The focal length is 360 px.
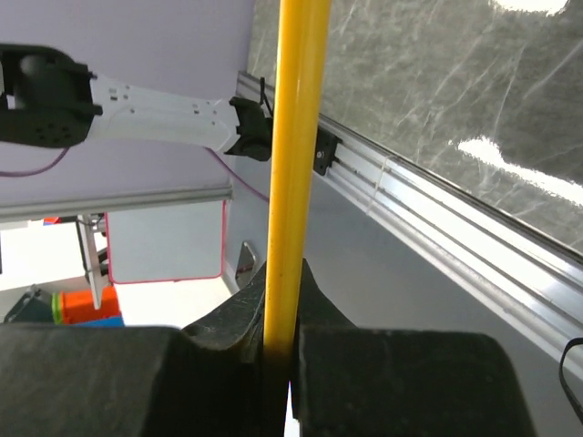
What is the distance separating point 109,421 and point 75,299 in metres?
3.026

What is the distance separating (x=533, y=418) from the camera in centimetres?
35.5

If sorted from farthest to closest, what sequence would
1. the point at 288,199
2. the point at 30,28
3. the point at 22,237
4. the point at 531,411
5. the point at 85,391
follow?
the point at 22,237 → the point at 30,28 → the point at 531,411 → the point at 288,199 → the point at 85,391

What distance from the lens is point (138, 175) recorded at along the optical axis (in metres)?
0.808

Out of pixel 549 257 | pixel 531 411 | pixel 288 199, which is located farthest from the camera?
pixel 531 411

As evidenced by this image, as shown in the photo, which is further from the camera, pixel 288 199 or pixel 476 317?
pixel 476 317

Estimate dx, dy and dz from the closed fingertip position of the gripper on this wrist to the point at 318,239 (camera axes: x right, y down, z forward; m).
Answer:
(0.041, 0.023, 0.489)

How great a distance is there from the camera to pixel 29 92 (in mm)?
355

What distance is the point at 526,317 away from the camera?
0.348m

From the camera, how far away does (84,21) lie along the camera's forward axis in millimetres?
635

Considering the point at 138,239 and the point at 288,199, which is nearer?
the point at 288,199

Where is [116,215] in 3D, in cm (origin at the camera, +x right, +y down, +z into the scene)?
(-44.5, -0.3, 86.8)

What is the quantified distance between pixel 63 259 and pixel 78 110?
9.612ft

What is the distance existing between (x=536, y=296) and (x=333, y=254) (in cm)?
31.7

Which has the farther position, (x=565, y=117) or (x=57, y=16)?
(x=57, y=16)

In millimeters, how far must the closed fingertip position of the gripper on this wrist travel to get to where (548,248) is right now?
293

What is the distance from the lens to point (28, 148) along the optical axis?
685 millimetres

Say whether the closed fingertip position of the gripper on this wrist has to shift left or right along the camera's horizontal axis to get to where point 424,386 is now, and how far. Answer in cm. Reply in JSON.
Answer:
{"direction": "right", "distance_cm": 1.6}

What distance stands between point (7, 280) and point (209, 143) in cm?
288.9

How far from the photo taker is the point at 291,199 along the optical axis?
0.206 ft

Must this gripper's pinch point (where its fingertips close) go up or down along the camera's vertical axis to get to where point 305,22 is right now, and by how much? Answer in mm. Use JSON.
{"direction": "up", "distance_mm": 48}

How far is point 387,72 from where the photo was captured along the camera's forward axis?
463 millimetres

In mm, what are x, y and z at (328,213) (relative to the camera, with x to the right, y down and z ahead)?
(51, -5, 605)

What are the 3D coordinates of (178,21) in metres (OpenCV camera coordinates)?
(-0.241, -0.390, 0.708)

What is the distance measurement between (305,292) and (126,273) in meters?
0.981

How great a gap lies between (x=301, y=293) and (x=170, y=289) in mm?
1238

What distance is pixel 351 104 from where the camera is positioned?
52.8 cm
